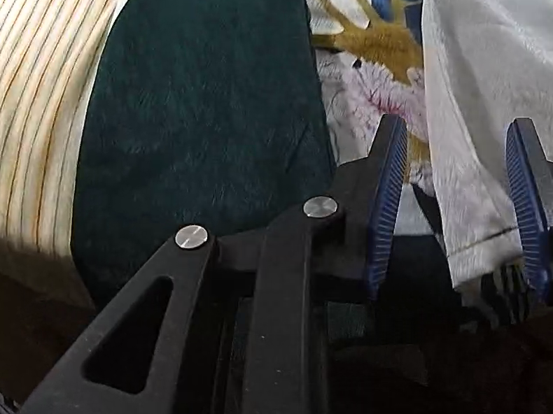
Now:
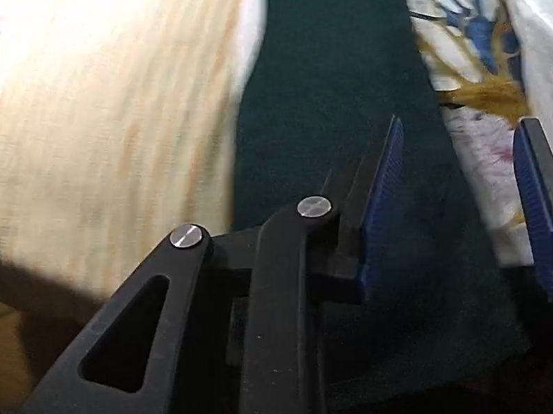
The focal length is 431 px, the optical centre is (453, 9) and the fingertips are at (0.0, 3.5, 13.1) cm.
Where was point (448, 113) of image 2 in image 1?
[324, 58]
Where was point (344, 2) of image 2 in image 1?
out of view
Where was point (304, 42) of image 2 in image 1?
out of view
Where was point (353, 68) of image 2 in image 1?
[233, 7]
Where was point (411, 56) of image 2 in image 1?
out of view
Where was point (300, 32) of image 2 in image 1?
out of view
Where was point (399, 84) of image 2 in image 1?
[276, 25]
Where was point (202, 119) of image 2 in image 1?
[80, 53]
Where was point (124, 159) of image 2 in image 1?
[7, 91]
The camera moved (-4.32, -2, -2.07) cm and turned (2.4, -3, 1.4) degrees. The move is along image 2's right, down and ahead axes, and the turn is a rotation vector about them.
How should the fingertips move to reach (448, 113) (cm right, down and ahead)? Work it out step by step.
In image 1: (324, 58)
Lens distortion: small
Corrected for the turn = (324, 58) rotated by (-2.4, 3, -1.4) degrees = (349, 78)
Disparity in x = 349 - 448 = -99 px
Pixels from centre = 349 - 453 = -104 px
Depth = (focal length * move right - pixels from centre * move ahead) / disparity = (431 * (-4.32) - (-104) * (-2.07)) / (-99) = (-1861.92 - 215.28) / (-99) = -2077.2 / (-99) = 21.0 cm
Right of the camera = (x - centre x) * depth / focal length = (448 - 453) * 21.0 / 431 = -0.2 cm
Down from the camera = (y - centre y) * depth / focal length = (113 - 9) * 21.0 / 431 = 5.1 cm
Offset = (right, down, depth) - fingertips = (-0.2, 5.1, 21.0) - (0.0, 3.5, 13.1) = (-0.2, 1.6, 7.9) cm
Would closing now pinch that exact spot? no
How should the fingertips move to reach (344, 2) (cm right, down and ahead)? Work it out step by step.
In image 1: out of view, so can't triangulate
Depth ≈ 23.6 cm
Right of the camera = (x - centre x) * depth / focal length = (344 - 453) * 23.6 / 431 = -6.0 cm
Down from the camera = (y - centre y) * depth / focal length = (2 - 9) * 23.6 / 431 = -0.4 cm
Offset = (right, down, depth) - fingertips = (-6.0, -0.4, 23.6) - (0.0, 3.5, 13.1) = (-6.0, -3.9, 10.5) cm
Would closing now pinch that exact spot? no
